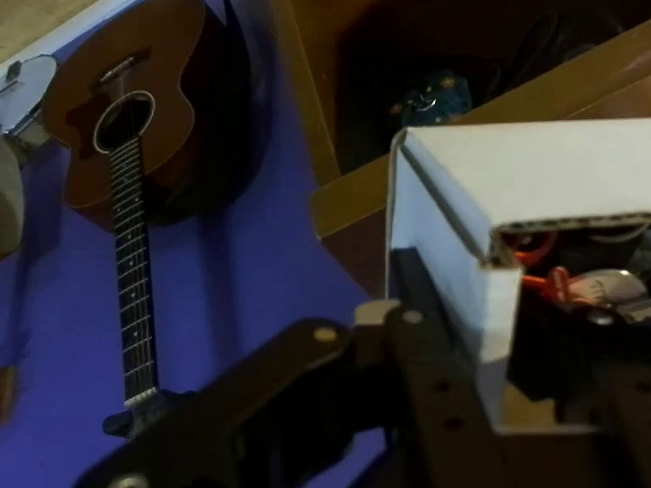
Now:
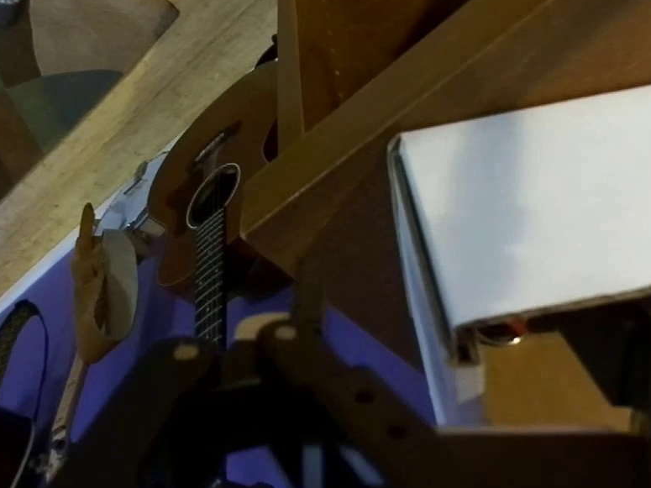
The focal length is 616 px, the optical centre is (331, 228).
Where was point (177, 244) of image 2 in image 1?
[84, 166]
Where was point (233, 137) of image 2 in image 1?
[142, 63]
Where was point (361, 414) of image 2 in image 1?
on the gripper
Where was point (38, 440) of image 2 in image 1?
out of view
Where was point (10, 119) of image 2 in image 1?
out of view
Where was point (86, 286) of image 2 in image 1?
out of view
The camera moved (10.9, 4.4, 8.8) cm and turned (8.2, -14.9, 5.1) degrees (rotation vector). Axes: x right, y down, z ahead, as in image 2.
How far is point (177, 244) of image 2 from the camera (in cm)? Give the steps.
In image 1: (84, 166)
Lens distortion: small
With the camera's turn undone = (84, 166) rotated by (-8.2, 14.9, -5.1) degrees = (256, 270)
Shift in x = 256 - 177 = 79 px
Pixels from centre = 256 - 331 = -75 px
Depth = (focal length · move right - pixels from centre · move ahead) / shift = (616 · 10.9 - (-75) · 8.8) / 79 = (6714.4 - (-660)) / 79 = 7374.4 / 79 = 93.3 cm
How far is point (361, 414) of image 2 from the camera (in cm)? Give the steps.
In image 1: it moves with the camera, so can't triangulate
Depth ≈ 9.2 cm
